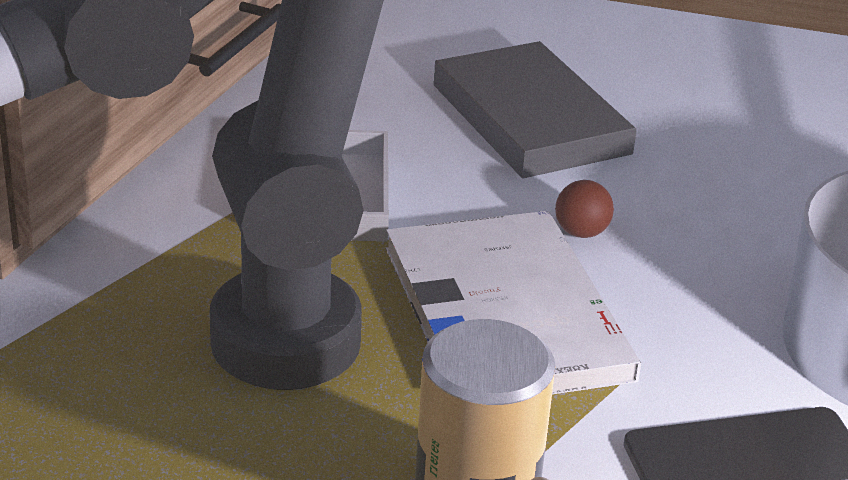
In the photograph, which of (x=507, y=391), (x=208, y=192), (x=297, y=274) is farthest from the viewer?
(x=208, y=192)

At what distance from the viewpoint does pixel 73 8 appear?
3.050 feet

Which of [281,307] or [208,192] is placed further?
[208,192]

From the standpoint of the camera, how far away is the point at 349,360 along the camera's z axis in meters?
1.051

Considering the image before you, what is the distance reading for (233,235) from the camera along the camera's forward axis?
1179mm

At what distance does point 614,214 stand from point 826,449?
0.288 m

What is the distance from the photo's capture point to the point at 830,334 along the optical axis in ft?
3.419

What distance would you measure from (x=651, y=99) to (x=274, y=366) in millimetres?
498

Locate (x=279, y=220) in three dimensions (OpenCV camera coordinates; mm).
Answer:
(-86, -12, 967)

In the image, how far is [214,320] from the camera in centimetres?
104.2

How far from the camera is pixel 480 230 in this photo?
117.0 centimetres

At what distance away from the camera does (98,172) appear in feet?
3.861

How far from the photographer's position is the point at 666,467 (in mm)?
984

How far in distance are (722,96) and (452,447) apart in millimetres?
595

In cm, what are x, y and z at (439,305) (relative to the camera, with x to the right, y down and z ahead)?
(1.0, 4.4, 109.3)

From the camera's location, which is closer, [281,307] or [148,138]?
[281,307]

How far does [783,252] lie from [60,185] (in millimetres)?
525
